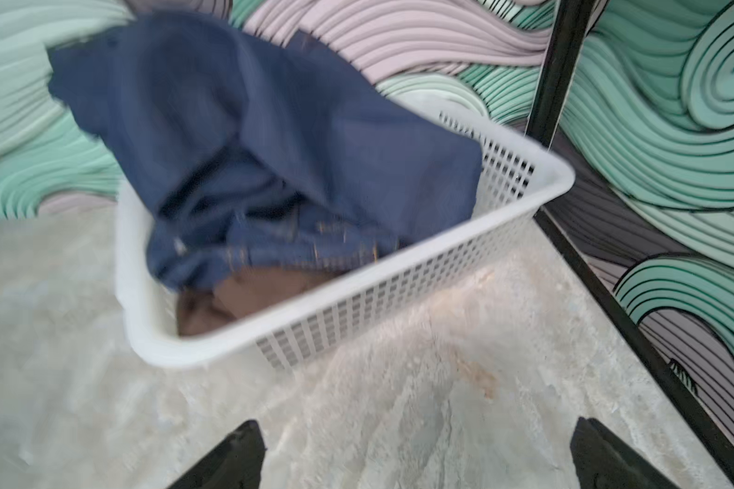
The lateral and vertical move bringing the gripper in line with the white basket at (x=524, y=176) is 11 cm right and 2 cm up.
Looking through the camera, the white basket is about 32 cm away.
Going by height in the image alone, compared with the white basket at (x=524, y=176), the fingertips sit lower.
